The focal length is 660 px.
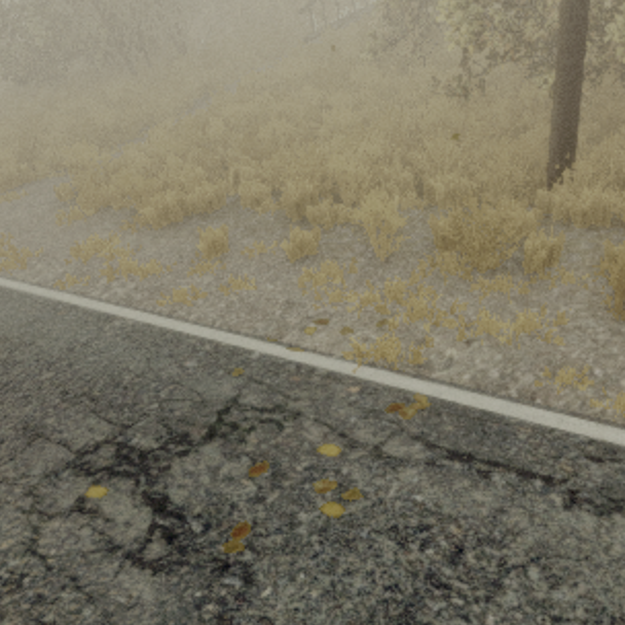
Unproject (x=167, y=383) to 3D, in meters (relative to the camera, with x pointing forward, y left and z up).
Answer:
(5.43, 1.22, -0.62)

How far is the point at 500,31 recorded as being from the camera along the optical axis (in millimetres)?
10363

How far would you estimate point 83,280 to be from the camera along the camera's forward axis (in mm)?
8288

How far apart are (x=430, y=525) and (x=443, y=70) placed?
38.6 feet

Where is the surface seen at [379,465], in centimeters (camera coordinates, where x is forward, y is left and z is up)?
(408, -42, -99)

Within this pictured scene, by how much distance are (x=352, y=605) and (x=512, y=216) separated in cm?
493

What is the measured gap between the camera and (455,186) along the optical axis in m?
8.17

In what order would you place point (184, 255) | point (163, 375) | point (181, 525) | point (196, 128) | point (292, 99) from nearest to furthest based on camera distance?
point (181, 525)
point (163, 375)
point (184, 255)
point (196, 128)
point (292, 99)

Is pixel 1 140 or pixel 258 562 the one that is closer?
pixel 258 562

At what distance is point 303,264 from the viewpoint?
7.51 m

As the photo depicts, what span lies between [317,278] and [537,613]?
4.46 m

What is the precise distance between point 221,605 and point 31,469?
2.13 m

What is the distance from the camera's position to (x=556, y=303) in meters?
5.81

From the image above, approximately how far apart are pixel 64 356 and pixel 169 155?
6712mm

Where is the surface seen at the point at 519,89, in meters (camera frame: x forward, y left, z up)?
(11.16, -3.17, 3.30)

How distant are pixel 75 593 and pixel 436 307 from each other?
3962 millimetres

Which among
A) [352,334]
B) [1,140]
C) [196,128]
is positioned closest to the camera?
[352,334]

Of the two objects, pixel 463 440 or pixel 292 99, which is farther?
pixel 292 99

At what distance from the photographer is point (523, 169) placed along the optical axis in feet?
27.5

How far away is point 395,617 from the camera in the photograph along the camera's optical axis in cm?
303

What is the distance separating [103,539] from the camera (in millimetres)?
3841

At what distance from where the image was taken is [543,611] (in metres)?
2.95

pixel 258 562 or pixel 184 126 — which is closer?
pixel 258 562
